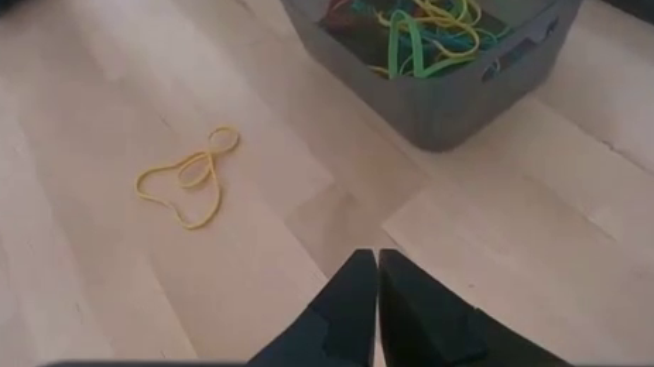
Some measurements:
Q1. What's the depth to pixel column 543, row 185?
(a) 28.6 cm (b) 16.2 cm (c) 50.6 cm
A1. a

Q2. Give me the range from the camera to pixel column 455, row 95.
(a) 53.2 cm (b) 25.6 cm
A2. b

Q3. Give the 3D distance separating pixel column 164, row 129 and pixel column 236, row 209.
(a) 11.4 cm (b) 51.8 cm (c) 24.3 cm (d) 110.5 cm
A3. a

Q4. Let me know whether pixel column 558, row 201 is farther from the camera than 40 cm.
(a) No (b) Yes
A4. a

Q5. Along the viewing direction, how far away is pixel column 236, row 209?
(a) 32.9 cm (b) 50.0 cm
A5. a

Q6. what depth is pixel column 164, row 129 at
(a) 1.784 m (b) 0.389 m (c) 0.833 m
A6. b

